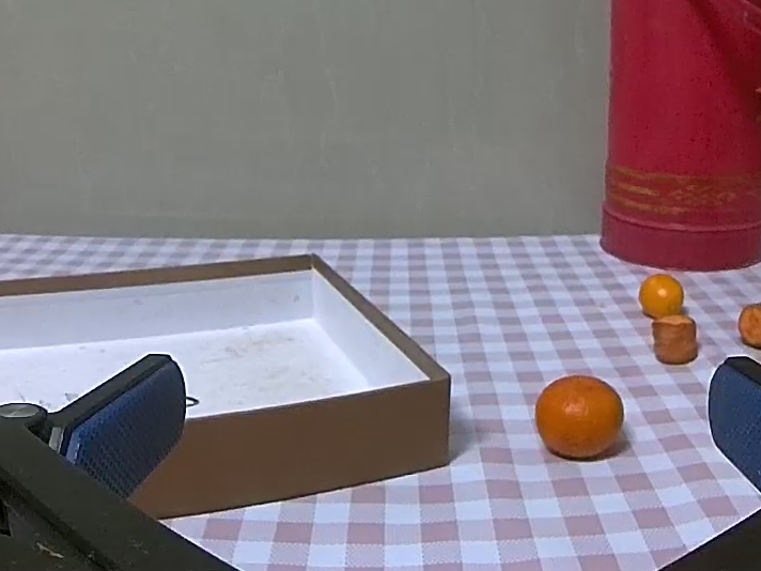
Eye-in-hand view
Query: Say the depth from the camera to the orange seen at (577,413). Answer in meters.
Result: 0.348 meters.
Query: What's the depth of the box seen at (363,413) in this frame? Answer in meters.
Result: Roughly 0.327 meters.
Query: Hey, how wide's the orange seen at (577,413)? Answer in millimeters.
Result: Something like 41 millimeters.
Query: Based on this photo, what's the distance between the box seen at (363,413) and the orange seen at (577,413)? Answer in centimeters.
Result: Best guess: 9.7 centimeters.
